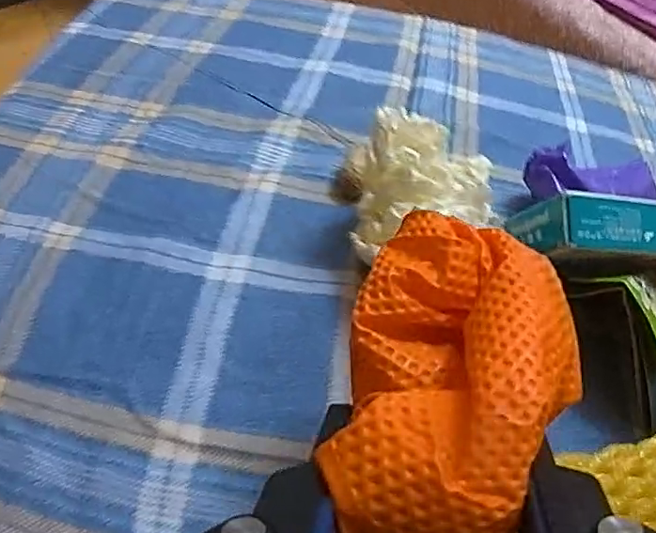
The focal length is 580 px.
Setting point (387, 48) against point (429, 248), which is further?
point (387, 48)

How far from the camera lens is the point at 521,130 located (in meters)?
0.29

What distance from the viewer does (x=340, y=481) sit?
8.8cm

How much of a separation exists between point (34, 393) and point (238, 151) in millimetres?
132

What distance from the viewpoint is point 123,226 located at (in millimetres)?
208

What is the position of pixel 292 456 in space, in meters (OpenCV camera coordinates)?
(-0.011, 0.053, 0.157)

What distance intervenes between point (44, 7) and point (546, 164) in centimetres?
179.0

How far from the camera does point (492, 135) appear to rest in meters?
0.28

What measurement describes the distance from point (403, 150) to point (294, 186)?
5.8 cm

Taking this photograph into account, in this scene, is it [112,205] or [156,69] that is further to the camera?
[156,69]

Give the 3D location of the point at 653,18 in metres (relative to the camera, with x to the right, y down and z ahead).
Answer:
(0.488, -0.395, 0.732)

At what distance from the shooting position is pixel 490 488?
0.273ft

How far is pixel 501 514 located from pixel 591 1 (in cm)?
93.5

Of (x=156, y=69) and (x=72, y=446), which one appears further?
(x=156, y=69)

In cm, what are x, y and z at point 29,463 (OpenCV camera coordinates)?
(-8.8, 5.5, 14.3)

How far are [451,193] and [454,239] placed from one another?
0.08m

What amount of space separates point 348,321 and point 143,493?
0.09 metres

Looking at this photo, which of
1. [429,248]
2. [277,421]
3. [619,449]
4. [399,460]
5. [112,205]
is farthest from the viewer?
[112,205]

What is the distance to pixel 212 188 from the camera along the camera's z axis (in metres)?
0.23

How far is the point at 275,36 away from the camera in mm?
320

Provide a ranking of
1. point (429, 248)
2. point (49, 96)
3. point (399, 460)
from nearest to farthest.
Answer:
point (399, 460), point (429, 248), point (49, 96)

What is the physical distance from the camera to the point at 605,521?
0.07 meters

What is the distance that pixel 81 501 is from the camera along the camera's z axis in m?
0.14
